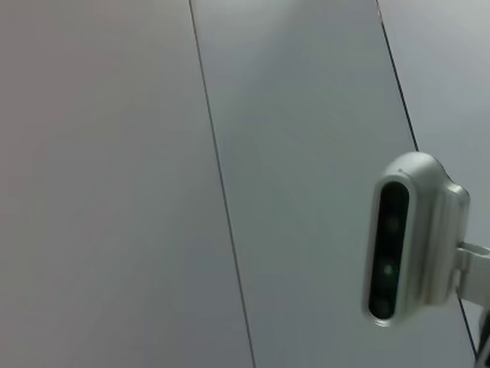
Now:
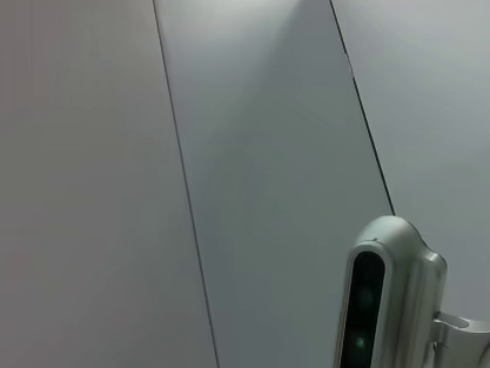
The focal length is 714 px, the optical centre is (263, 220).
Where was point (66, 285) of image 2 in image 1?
[97, 229]
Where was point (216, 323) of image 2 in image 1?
[243, 269]
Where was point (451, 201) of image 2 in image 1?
[480, 151]
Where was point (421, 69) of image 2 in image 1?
[452, 15]
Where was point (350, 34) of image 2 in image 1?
out of view
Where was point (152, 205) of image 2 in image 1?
[179, 152]
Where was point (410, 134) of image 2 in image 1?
[440, 82]
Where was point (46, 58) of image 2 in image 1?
[74, 3]
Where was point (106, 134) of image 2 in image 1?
[134, 81]
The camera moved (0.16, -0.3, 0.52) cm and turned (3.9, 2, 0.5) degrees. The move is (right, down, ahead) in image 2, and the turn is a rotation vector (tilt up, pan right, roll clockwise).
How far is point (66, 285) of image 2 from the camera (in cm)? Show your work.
Same point in image 1: (97, 229)
Lens distortion: small
Without the rotation = (97, 229) rotated by (-3.9, -2, -0.5) degrees = (70, 280)
Shift in y = 280 - 285 = -5 px, too small to triangulate
Depth by eye ≈ 55.9 cm
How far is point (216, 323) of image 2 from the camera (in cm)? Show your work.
Same point in image 1: (243, 269)
Lens distortion: small
Without the rotation = (243, 269) rotated by (-3.9, -2, -0.5) degrees = (218, 319)
Shift in y = 319 - 323 = -4 px, too small to triangulate
Depth by eye ≈ 66.0 cm
